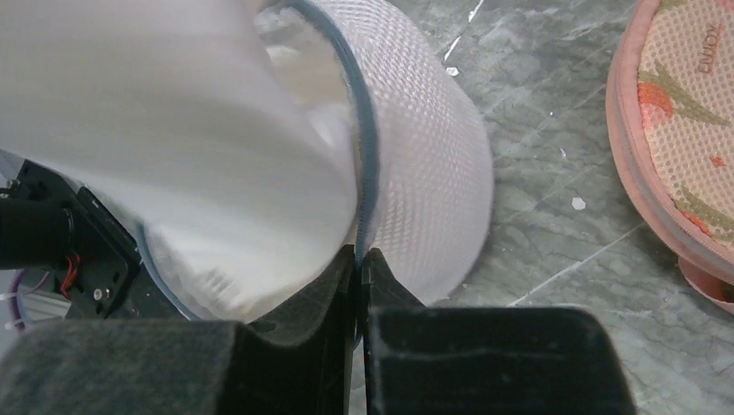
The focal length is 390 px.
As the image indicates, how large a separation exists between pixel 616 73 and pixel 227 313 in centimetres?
20.5

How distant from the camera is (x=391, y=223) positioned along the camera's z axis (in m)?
0.15

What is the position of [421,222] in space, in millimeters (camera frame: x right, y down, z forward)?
(22, 6, 161)

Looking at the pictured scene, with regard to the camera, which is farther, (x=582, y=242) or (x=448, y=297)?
(x=448, y=297)

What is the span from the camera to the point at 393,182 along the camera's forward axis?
0.480 feet

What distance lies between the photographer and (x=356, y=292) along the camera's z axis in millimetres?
108

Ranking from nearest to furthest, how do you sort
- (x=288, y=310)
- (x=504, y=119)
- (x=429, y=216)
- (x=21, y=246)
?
(x=288, y=310), (x=429, y=216), (x=504, y=119), (x=21, y=246)

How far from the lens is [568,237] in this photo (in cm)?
21.6

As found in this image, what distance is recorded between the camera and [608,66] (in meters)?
0.21

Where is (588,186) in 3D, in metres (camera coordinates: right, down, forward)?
(0.123, -0.012, 0.214)

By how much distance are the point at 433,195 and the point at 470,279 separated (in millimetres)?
93

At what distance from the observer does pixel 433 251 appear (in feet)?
0.57

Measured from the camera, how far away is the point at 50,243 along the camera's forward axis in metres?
0.35

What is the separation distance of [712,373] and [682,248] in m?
0.07

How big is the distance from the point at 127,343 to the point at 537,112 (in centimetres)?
23.9

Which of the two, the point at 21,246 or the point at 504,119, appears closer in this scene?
the point at 504,119

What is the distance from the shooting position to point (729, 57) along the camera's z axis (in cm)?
16.9

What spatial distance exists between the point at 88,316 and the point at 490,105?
0.39m

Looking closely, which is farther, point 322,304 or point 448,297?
point 448,297

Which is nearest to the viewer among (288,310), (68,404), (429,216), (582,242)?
(68,404)

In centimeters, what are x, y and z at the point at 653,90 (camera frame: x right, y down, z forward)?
(12.8, -5.2, 17.0)

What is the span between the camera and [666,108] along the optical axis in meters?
0.17

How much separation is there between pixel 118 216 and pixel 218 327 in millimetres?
399
